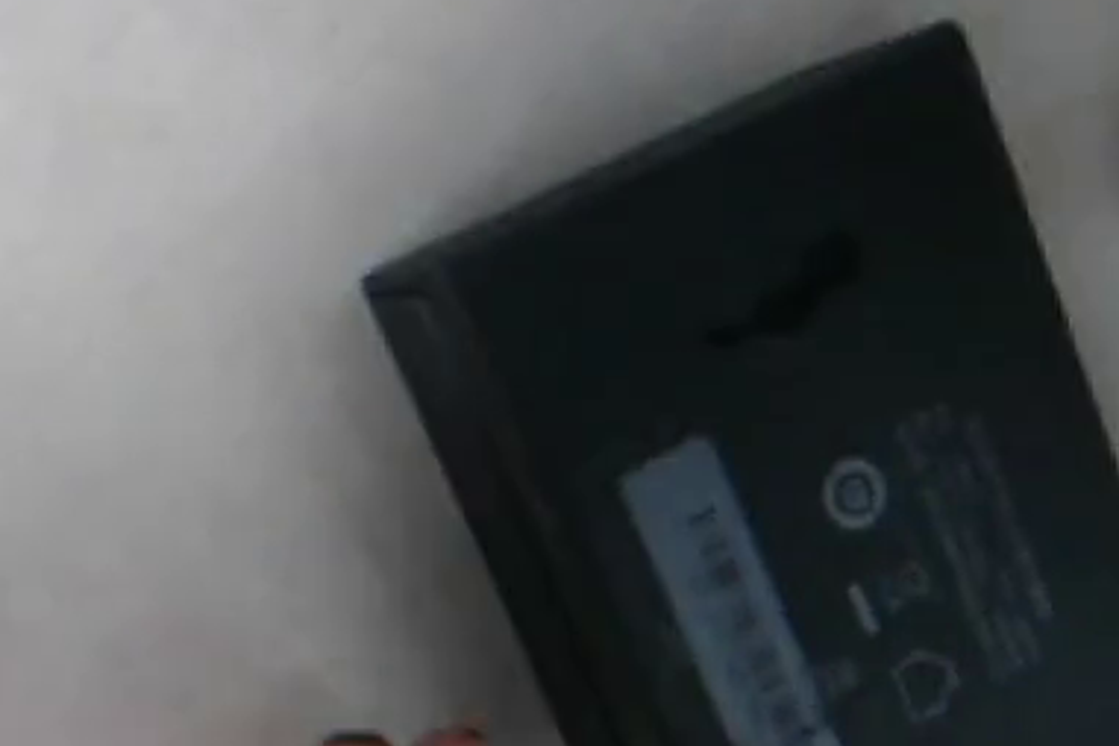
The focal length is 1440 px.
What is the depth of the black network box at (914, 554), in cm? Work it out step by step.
True size ≈ 5.6 cm
Opposite edges: (555, 713), (1114, 466)
Size in the image = √((1114 - 555)² + (713 - 466)²) = 611 px
Distance from the camera = focal length · true size / size in the image = 1440 · 5.6 / 611 = 13.2 cm
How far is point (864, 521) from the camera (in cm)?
12.6
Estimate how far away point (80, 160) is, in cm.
12.6
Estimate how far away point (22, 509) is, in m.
0.126
